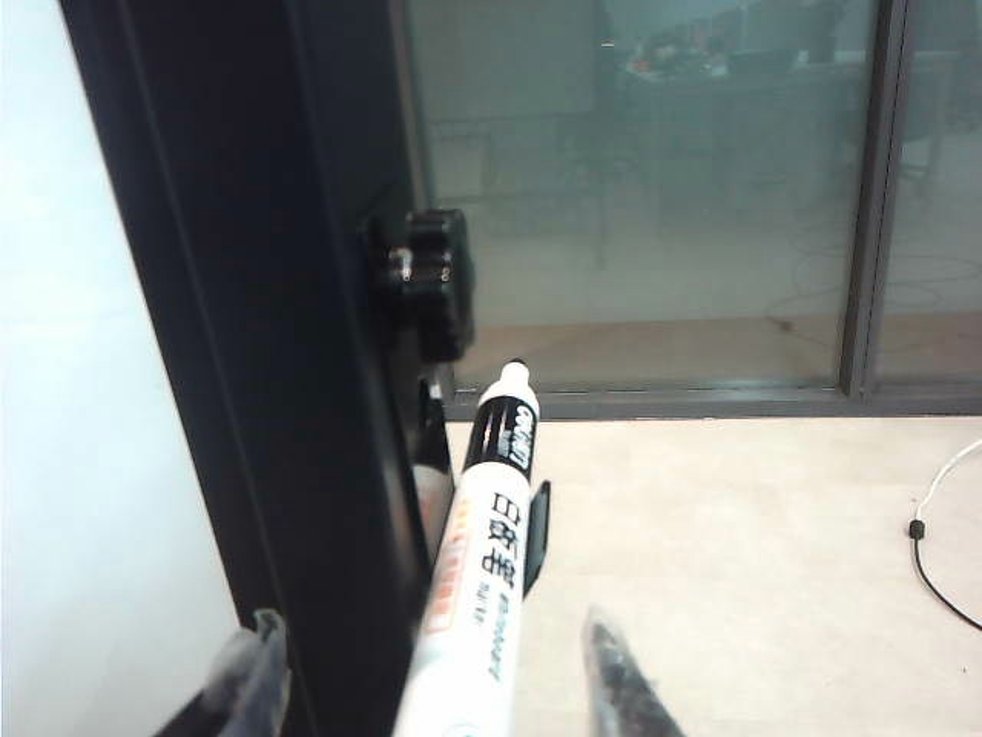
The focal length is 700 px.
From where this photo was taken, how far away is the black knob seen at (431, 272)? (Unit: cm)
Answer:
About 9.2cm.
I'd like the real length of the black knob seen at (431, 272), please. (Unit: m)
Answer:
close to 0.021m
